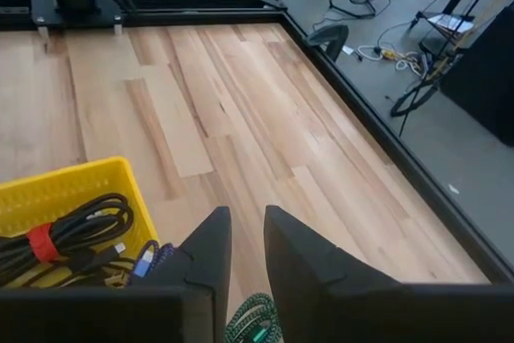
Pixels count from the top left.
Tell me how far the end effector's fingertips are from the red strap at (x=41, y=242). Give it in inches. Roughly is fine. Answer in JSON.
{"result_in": 8}

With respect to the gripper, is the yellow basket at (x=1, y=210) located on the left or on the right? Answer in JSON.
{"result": "left"}

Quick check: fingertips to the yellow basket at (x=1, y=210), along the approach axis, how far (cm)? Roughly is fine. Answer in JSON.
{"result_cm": 13}

